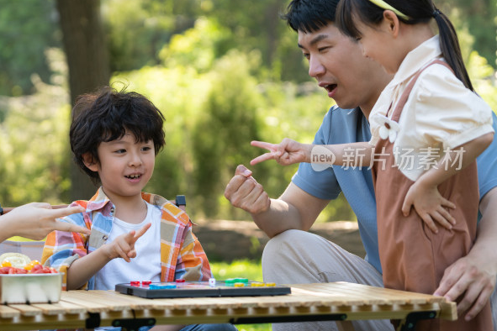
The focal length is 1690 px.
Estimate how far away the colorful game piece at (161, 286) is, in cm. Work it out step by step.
Endpoints: (148, 286), (176, 285)
Actual span ≈ 8.2 cm
Span in pixels = √((176 − 148)² + (286 − 285)²) = 28 px
Depth = focal length × actual span ÷ span in pixels = 1690 × 8.2 ÷ 28 = 494.9 cm
